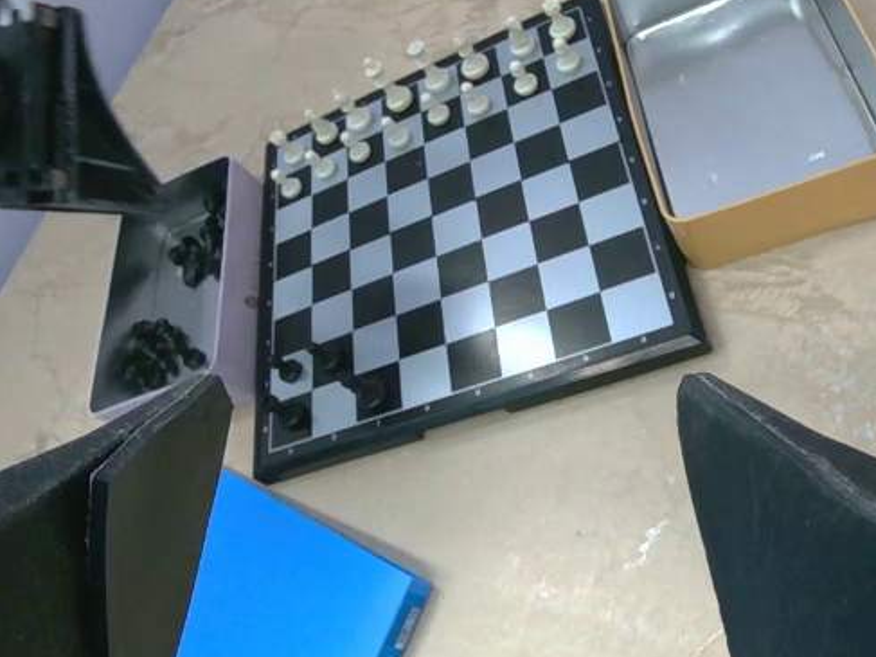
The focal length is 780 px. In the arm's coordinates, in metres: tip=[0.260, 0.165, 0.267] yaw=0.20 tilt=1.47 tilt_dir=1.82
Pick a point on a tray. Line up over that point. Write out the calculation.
Tray: pixel (759, 89)
Going straight down, the gripper lands at: (726, 618)
Error right in the image ~ 0.072 m
Error up in the image ~ 0.281 m
Image right, in the arm's axes = (cos(yaw), sin(yaw)) = (cos(0.20), sin(0.20)) = (0.980, 0.199)
Image up, in the arm's axes = (-sin(yaw), cos(yaw)) = (-0.199, 0.980)
Move = error right * image right + error up * image up = 0.072 * (0.980, 0.199) + 0.281 * (-0.199, 0.980) = (0.015, 0.290) m
Goal = tip + move = (0.260, 0.165) + (0.015, 0.290) = (0.275, 0.455) m
Length of the move = sqrt(0.015**2 + 0.290**2) = 0.290 m
Already lined up (within 0.02 m)? 0.290 >= 0.02, so no
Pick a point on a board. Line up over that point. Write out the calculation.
Board: pixel (473, 260)
Going straight down, the gripper lands at: (726, 618)
Error right in the image ~ -0.107 m
Error up in the image ~ 0.211 m
Image right, in the arm's axes = (cos(yaw), sin(yaw)) = (cos(0.20), sin(0.20)) = (0.980, 0.199)
Image up, in the arm's axes = (-sin(yaw), cos(yaw)) = (-0.199, 0.980)
Move = error right * image right + error up * image up = -0.107 * (0.980, 0.199) + 0.211 * (-0.199, 0.980) = (-0.147, 0.185) m
Goal = tip + move = (0.260, 0.165) + (-0.147, 0.185) = (0.113, 0.350) m
Length of the move = sqrt((-0.147)**2 + 0.185**2) = 0.236 m
Already lined up (within 0.02 m)? 0.236 >= 0.02, so no
